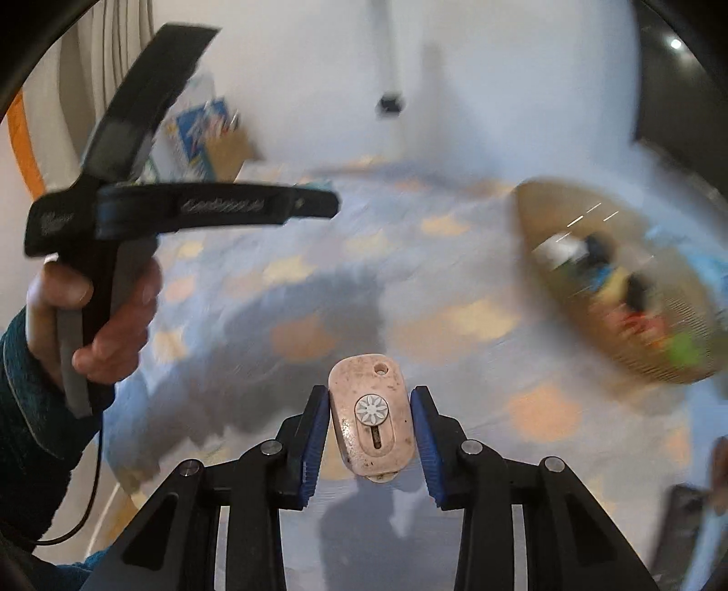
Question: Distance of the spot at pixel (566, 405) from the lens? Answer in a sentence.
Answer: The spot at pixel (566, 405) is at a depth of 6.0 in.

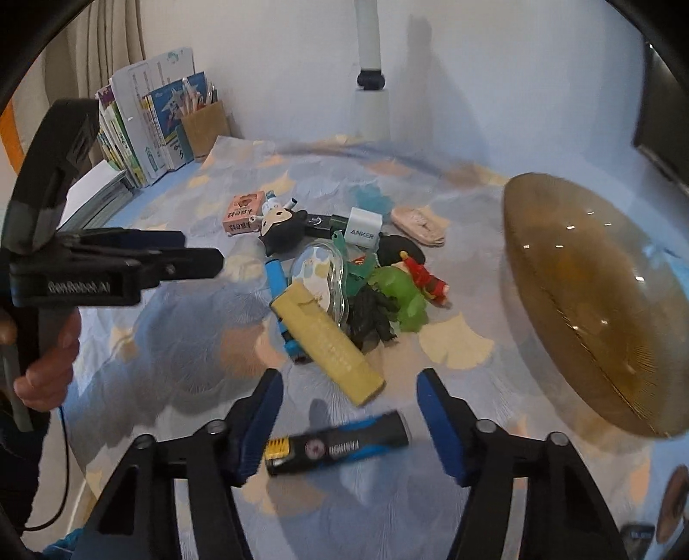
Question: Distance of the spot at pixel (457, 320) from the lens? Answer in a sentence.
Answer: The spot at pixel (457, 320) is at a depth of 7.2 in.

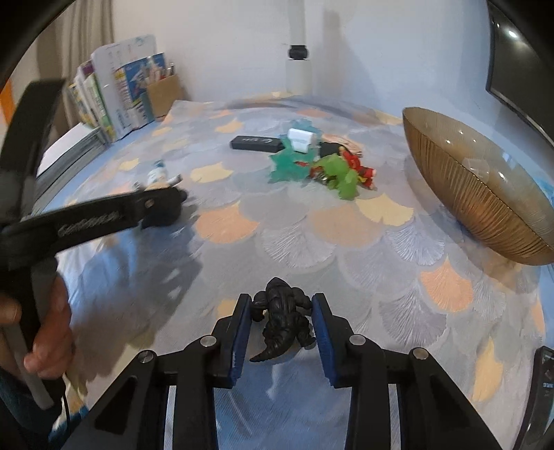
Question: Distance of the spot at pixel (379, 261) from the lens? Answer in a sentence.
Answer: The spot at pixel (379, 261) is at a depth of 5.7 in.

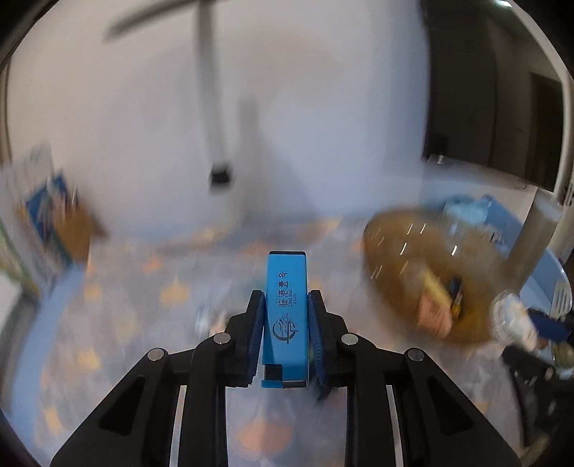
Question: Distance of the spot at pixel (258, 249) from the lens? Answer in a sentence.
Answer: The spot at pixel (258, 249) is at a depth of 13.9 in.

